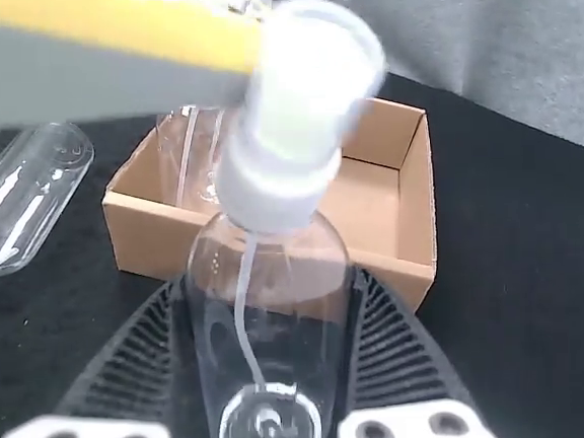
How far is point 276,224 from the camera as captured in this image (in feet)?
0.319

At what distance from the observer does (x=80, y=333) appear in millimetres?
216

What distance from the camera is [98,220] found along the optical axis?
0.870ft

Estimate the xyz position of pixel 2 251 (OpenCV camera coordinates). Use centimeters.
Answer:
(-13.5, 1.5, 21.5)

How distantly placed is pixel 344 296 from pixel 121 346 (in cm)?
5.4

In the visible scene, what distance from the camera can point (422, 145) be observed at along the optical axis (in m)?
0.284

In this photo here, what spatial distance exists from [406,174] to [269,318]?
8.55 inches

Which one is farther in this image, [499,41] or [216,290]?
[499,41]

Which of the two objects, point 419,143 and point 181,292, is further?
point 419,143

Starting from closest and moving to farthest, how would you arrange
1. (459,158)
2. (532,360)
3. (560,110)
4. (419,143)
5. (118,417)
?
(118,417)
(532,360)
(419,143)
(459,158)
(560,110)

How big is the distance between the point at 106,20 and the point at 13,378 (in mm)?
189

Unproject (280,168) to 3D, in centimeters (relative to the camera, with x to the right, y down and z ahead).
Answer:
(-0.2, -1.0, 8.7)

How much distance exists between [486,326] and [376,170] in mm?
128

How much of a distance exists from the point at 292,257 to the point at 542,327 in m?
0.204

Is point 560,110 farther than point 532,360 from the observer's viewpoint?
Yes

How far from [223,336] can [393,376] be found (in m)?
0.044

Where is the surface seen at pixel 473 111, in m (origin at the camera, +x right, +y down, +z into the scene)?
(0.162, -0.097, 0.412)

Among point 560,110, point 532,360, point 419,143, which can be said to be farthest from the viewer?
point 560,110

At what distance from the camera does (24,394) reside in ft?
0.636

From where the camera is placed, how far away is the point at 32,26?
5.9cm

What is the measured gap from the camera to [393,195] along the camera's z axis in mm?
309

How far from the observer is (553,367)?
0.236m

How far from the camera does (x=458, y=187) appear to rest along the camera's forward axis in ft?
1.082
